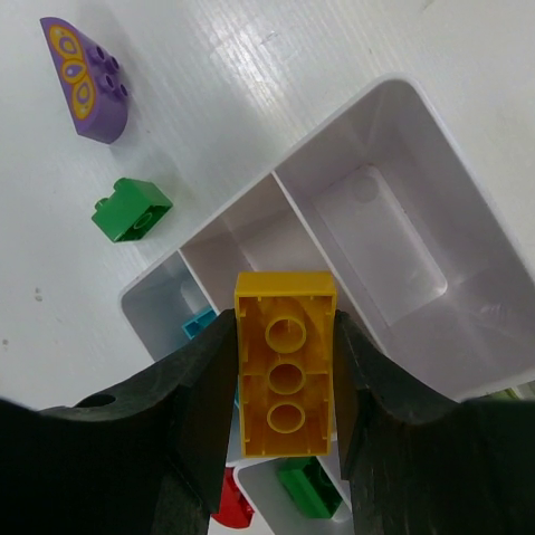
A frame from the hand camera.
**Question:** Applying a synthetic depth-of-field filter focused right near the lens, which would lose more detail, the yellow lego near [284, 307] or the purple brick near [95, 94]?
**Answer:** The purple brick

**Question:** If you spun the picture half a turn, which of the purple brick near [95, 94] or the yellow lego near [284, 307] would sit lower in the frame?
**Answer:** The purple brick

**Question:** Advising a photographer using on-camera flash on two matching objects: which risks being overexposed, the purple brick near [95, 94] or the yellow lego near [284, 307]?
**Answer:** The yellow lego

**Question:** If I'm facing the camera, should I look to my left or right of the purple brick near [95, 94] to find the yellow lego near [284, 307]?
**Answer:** Left

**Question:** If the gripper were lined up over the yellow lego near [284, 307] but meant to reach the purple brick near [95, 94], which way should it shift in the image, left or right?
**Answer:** Left

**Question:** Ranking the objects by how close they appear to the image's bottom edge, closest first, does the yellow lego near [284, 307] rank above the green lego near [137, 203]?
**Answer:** Yes

